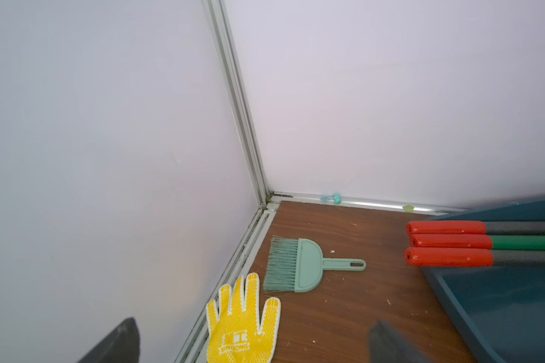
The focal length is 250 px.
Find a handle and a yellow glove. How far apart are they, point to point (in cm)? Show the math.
Handle: at (330, 263), depth ≈ 49.4 cm
Yellow glove: at (241, 344), depth ≈ 41.7 cm
Difference across the image ≈ 20.0 cm
Depth difference = 49.4 - 41.7 = 7.7 cm
Distance = sqrt(difference across the image^2 + depth difference^2) = sqrt(20.0^2 + 7.7^2) = 21.4 cm
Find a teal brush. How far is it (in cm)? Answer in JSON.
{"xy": [296, 261], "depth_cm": 51.6}
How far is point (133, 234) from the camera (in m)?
0.373
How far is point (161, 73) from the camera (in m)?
0.399
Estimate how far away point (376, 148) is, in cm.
53.3
